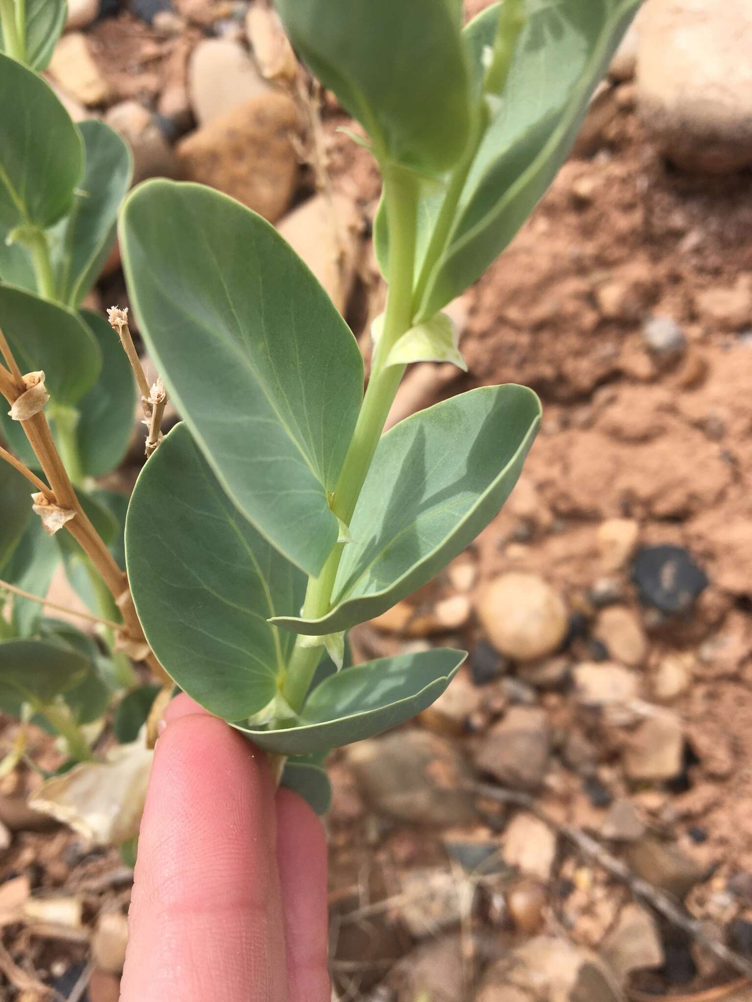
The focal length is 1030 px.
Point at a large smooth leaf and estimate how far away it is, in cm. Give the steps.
Position in the image: (246, 358)
Endpoints: (162, 180), (331, 547)
Span in pixels = √((331 − 162)² + (547 − 180)²) = 404 px
True span ≈ 5.3 cm
Distance from the camera = focal length × true span / span in pixels = 1030 × 5.3 / 404 = 13.5 cm
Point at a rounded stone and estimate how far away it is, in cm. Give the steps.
Position in the image: (524, 616)
Endpoints: (491, 582), (555, 650)
Span in pixels = √((555 − 491)² + (650 − 582)²) = 93 px
True span ≈ 2.7 cm
Distance from the camera = focal length × true span / span in pixels = 1030 × 2.7 / 93 = 29.9 cm
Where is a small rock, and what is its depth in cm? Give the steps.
Position in the image: (247, 154)
Endpoints: (184, 171), (291, 142)
Span in pixels = √((291 − 184)² + (171 − 142)²) = 111 px
True span ≈ 3.8 cm
Distance from the camera = focal length × true span / span in pixels = 1030 × 3.8 / 111 = 35.3 cm
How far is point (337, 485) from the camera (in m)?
0.150
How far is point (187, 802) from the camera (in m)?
0.173
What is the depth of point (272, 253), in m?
0.137
